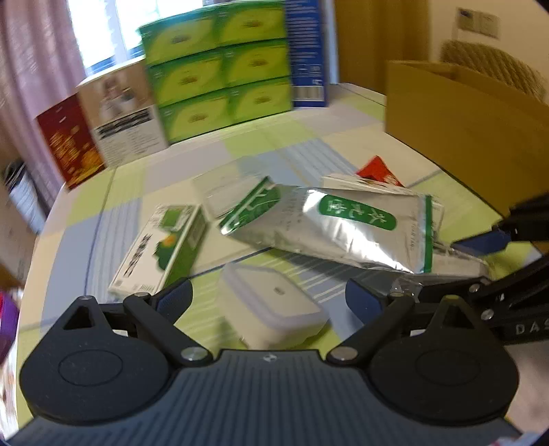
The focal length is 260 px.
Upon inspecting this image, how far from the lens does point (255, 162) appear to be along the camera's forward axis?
36.3 cm

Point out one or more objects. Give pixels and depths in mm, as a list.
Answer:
- green box (161, 247): 216 mm

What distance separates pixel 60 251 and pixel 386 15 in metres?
1.002

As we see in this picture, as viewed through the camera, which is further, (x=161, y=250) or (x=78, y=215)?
(x=78, y=215)

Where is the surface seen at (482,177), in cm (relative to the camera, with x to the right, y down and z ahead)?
(26.5, -5.2, 23.6)

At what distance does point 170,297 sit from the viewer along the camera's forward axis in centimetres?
11.2

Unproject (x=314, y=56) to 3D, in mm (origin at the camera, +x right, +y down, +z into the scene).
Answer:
(90, -326, 437)

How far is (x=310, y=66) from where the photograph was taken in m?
0.453

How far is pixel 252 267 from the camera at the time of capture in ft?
0.564

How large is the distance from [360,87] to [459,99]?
1.485 feet

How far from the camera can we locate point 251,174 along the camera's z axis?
0.341m

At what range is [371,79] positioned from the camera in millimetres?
687

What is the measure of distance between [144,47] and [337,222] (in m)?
0.405

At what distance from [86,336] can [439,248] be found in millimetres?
209

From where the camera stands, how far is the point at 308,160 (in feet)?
1.156

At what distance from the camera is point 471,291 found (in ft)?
0.346

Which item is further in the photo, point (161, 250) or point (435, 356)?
point (161, 250)

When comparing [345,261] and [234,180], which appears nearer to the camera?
[345,261]
